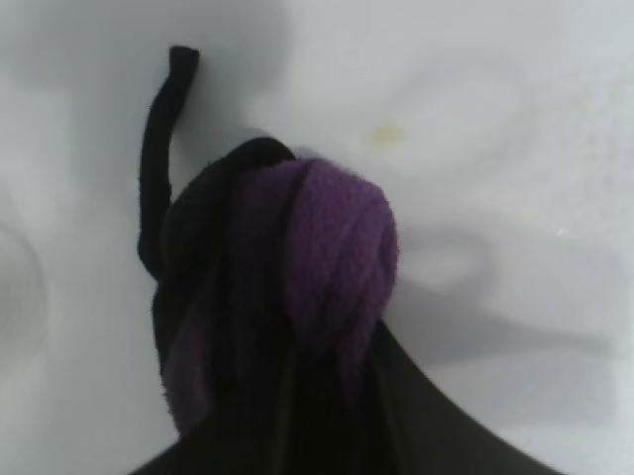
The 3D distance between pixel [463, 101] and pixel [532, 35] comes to 2 cm.
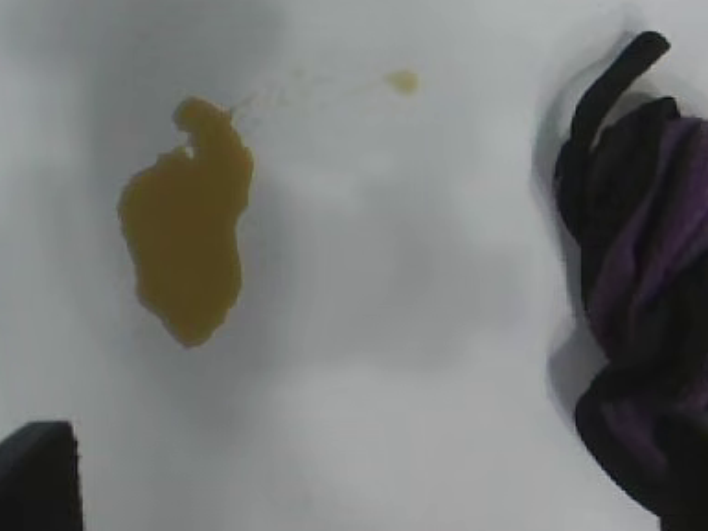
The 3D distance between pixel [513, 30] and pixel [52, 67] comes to 15 cm.
